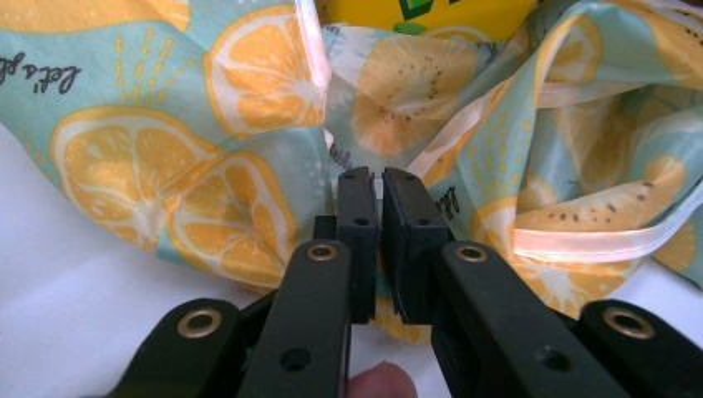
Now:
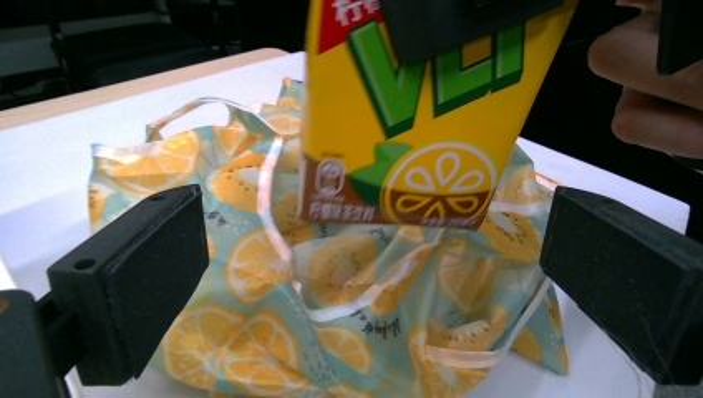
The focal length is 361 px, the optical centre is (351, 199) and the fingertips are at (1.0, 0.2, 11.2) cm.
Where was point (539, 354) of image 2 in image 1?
[690, 258]
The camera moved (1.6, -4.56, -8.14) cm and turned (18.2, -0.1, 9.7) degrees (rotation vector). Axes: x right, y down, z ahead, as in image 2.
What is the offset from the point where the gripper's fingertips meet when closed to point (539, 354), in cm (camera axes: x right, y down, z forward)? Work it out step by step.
In image 1: (690, 258)
Lens distortion: small
With the camera's turn undone = (690, 258) rotated by (-18.2, 0.1, -9.7) degrees = (735, 319)
Parallax in x = 735 - 539 = 196 px
Pixels from centre = 735 - 351 = 384 px
Depth = (focal length * move right - pixels from centre * move ahead) / parallax = (361 * 1.6 - 384 * (-8.14)) / 196 = (577.6 - (-3125.76)) / 196 = 3703.36 / 196 = 18.9 cm
Right of the camera = (x - centre x) * depth / focal length = (539 - 351) * 18.9 / 361 = 9.8 cm
Down from the camera = (y - centre y) * depth / focal length = (354 - 199) * 18.9 / 361 = 8.1 cm
From the fingertips = (right, down, depth) - fingertips = (9.8, 8.1, 18.9) - (1.0, 0.2, 11.2) = (8.8, 7.9, 7.7) cm
Between the fingers? no
